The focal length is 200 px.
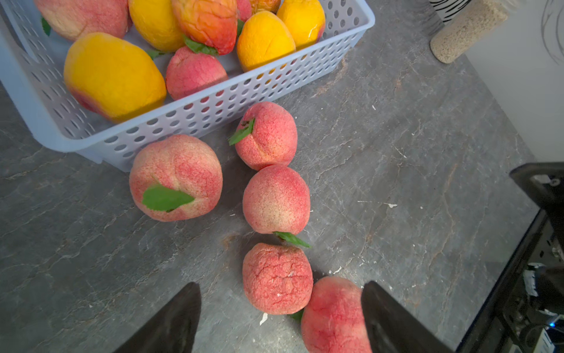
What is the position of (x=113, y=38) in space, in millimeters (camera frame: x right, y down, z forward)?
(-139, -110, 165)

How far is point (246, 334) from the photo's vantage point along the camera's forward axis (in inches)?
7.75

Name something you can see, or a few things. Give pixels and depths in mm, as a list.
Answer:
- cracked pink peach [277,277]: 171 mm

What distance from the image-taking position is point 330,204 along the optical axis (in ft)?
0.852

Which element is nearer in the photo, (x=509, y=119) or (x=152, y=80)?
(x=152, y=80)

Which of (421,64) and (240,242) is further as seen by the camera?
(421,64)

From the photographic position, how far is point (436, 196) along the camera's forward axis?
0.318 metres

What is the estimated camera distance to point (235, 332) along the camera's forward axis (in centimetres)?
19.4

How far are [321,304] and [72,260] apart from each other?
0.733ft

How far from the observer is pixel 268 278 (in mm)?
167

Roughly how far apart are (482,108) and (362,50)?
303mm

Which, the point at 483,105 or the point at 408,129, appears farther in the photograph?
the point at 483,105

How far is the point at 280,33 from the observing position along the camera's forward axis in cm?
21.0

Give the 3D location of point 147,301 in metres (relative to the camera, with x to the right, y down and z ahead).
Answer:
(-0.122, 0.106, 0.180)

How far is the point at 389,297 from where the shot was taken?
0.266ft

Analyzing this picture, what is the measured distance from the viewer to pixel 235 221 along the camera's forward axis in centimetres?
22.0

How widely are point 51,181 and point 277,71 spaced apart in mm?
234

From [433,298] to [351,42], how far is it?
34.2 centimetres
